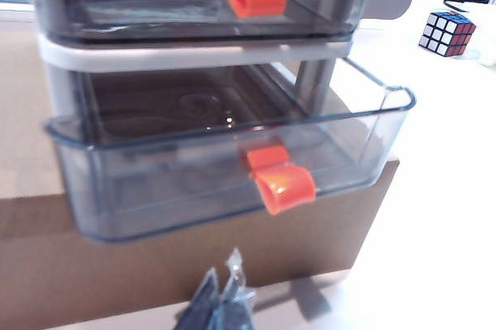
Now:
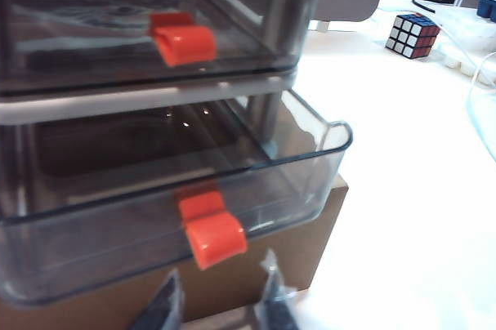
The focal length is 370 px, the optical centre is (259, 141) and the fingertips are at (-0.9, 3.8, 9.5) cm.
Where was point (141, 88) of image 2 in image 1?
[208, 45]
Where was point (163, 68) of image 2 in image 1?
[231, 25]
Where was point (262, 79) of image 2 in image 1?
[320, 44]
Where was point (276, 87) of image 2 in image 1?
[332, 54]
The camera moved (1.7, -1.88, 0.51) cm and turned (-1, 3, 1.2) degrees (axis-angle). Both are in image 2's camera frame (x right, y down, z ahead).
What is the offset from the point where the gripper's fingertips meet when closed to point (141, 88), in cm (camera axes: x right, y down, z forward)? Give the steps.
Match in image 1: (208, 45)
Lens distortion: small
With the camera's turn undone = (208, 45) rotated by (1, -3, -1.2) degrees = (186, 39)
Shift in y = 39 − 88 = -49 px
Pixels from centre = 39 − 141 = -102 px
Depth = (focal length × move down − pixels from centre × move ahead) / shift = (370 × (-1.88) − (-102) × 0.51) / (-49) = (-695.6 − (-52.02)) / (-49) = -643.58 / (-49) = 13.1 cm
Right of the camera = (x − centre x) × depth / focal length = (141 − 259) × 13.1 / 370 = -4.2 cm
Down from the camera = (y − centre y) × depth / focal length = (88 − 141) × 13.1 / 370 = -1.9 cm
Offset = (right, down, depth) − fingertips = (-4.2, -1.9, 13.1) − (-0.9, 3.8, 9.5) = (-3.3, -5.7, 3.6) cm
Would the fingertips close on that exact spot? no
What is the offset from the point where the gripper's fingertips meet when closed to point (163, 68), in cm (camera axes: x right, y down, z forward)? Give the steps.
Match in image 1: (231, 25)
Lens distortion: small
With the camera's turn undone = (231, 25) rotated by (1, -3, -1.2) degrees = (209, 18)
Shift in y = 18 − 68 = -50 px
Pixels from centre = 18 − 141 = -123 px
Depth = (focal length × move down − pixels from centre × move ahead) / shift = (370 × (-1.88) − (-123) × 0.51) / (-50) = (-695.6 − (-62.73)) / (-50) = -632.87 / (-50) = 12.7 cm
Right of the camera = (x − centre x) × depth / focal length = (163 − 259) × 12.7 / 370 = -3.3 cm
Down from the camera = (y − centre y) × depth / focal length = (68 − 141) × 12.7 / 370 = -2.5 cm
Offset = (right, down, depth) − fingertips = (-3.3, -2.5, 12.7) − (-0.9, 3.8, 9.5) = (-2.4, -6.3, 3.2) cm
Would the fingertips close on that exact spot? no
